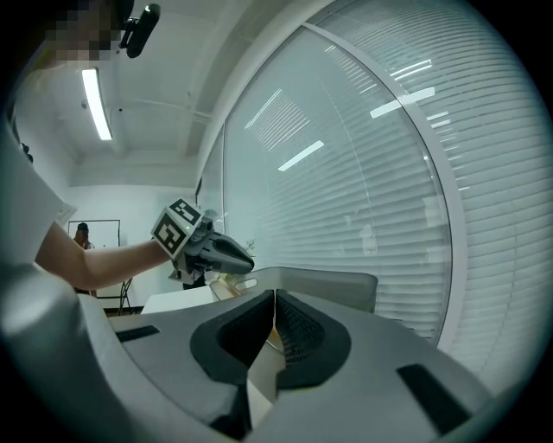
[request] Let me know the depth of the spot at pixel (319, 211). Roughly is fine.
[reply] Around 37 centimeters.
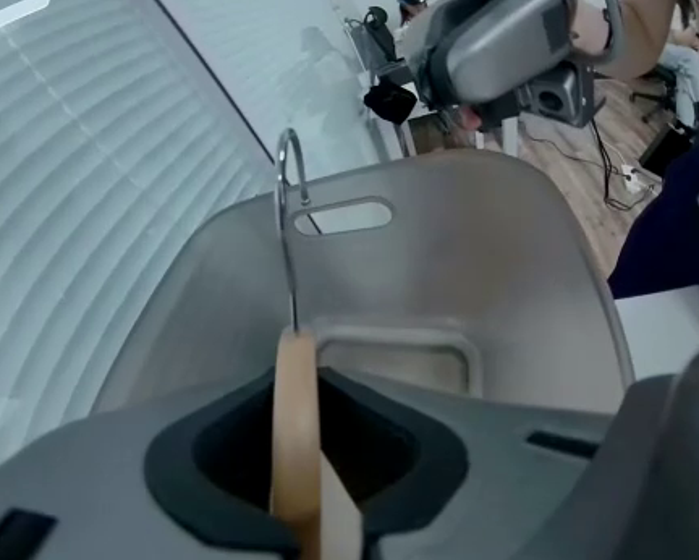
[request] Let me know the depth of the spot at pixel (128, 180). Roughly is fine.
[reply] Around 14 centimeters.
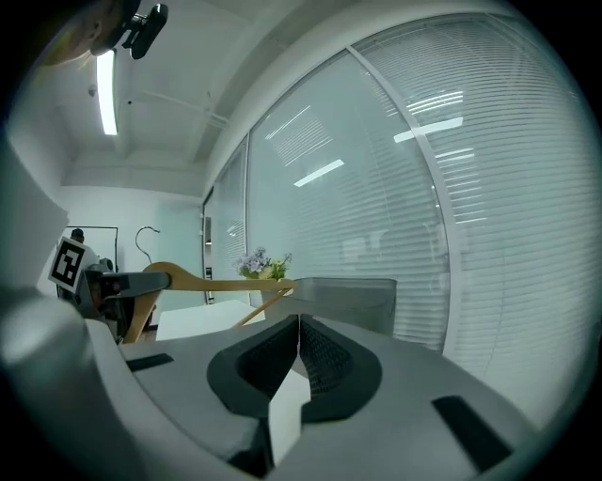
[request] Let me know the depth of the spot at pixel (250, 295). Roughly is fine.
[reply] Around 95 centimeters.
